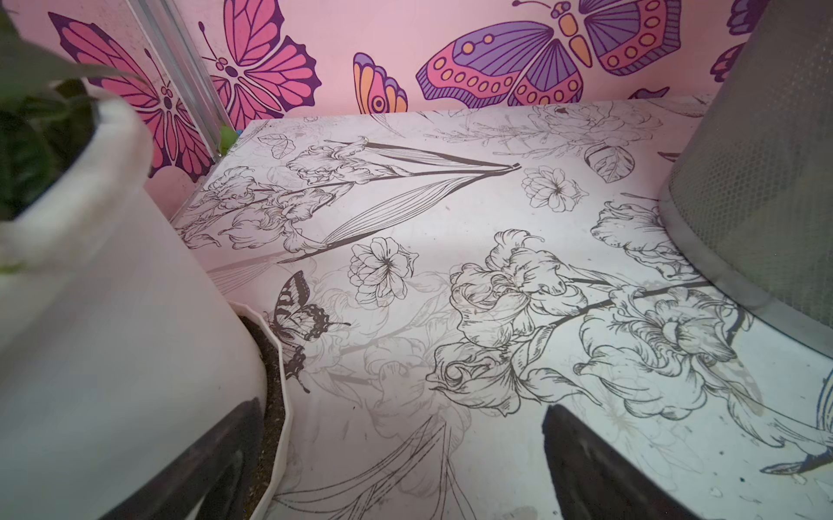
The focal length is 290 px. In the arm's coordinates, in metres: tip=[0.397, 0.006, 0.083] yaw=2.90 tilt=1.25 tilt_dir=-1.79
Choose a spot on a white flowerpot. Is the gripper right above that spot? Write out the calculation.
White flowerpot: at (131, 356)
Going straight down, the gripper lands at: (412, 469)
Offset right in the picture ≈ -0.075 m
Offset up in the picture ≈ 0.008 m
Picture right, in the arm's axes = (cos(yaw), sin(yaw)) = (cos(2.90), sin(2.90)) = (-0.971, 0.239)
Picture up, in the arm's axes = (-sin(yaw), cos(yaw)) = (-0.239, -0.971)
Move = offset right × picture right + offset up × picture up = -0.075 × (-0.971, 0.239) + 0.008 × (-0.239, -0.971) = (0.071, -0.026) m
Goal = tip + move = (0.397, 0.006) + (0.071, -0.026) = (0.468, -0.020) m
Distance to move = √(0.071² + (-0.026)²) = 0.076 m
Lined up (within 0.02 m)? 0.076 ≥ 0.02, so no
